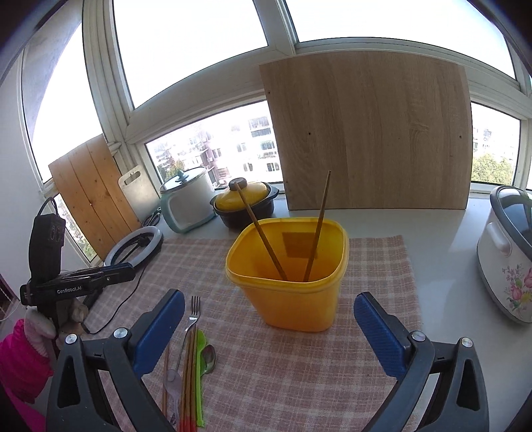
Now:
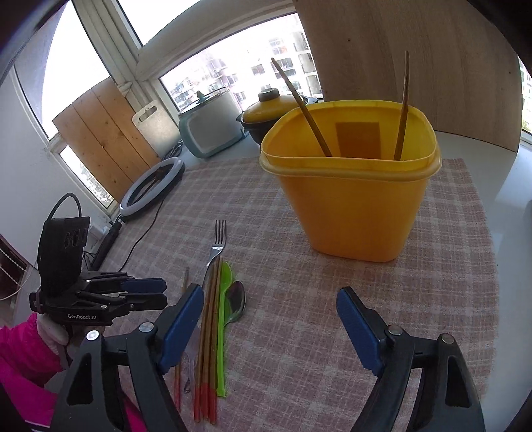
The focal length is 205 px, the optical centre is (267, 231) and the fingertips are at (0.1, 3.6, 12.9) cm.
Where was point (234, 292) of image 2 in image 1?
[207, 352]
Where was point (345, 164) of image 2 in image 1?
[277, 283]
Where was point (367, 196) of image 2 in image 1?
[293, 299]
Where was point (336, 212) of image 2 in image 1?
[275, 305]
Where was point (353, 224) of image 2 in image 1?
[288, 311]
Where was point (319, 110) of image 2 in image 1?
[269, 223]
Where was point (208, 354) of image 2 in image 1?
[189, 396]
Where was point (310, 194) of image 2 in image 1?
[257, 295]
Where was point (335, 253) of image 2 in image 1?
[282, 326]
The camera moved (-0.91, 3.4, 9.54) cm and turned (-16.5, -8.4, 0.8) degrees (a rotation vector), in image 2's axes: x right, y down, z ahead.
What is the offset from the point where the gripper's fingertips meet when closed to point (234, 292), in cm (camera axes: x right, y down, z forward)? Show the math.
Match in image 1: (207, 352)
Lens distortion: too large to triangulate
Estimated depth ≈ 23.9 cm
Right of the camera ≈ -4.0 cm
Down from the camera ≈ 7.4 cm
From the fingertips = (right, down, depth) − fingertips = (-4.0, 7.4, 23.9) − (0.1, 3.6, 12.9) = (-4.1, 3.8, 11.0) cm
Between the fingers? no
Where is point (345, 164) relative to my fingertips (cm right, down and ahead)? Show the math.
Match in image 1: (277, 283)
Lens distortion: too large to triangulate
Estimated depth ≈ 11.2 cm
Right of the camera ≈ 4.7 cm
Down from the camera ≈ -4.0 cm
From the fingertips = (right, down, depth) − fingertips = (4.7, -4.0, 11.2) − (0.1, 3.6, 12.9) = (4.6, -7.6, -1.7) cm
Between the fingers? no
